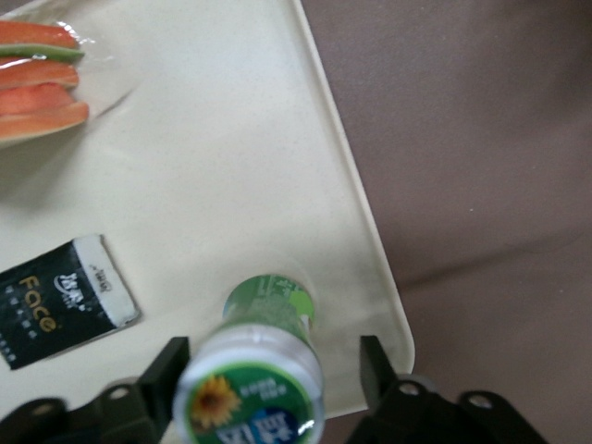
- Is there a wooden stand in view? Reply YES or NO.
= NO
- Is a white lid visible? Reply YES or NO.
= YES
